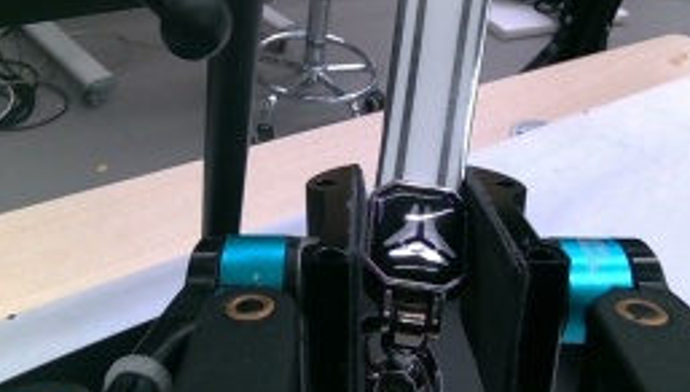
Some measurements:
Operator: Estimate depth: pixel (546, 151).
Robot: 40.3 cm, roughly.
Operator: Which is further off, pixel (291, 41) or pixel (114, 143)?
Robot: That's pixel (291, 41).
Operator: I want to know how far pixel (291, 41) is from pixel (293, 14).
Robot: Around 20.2 cm.
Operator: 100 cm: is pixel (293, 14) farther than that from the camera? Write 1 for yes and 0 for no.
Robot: 1
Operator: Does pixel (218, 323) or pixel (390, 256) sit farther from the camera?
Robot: Pixel (390, 256).
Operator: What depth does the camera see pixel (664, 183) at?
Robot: Pixel (664, 183) sits about 39.5 cm away.
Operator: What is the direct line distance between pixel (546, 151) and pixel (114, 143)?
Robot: The distance is about 121.4 cm.
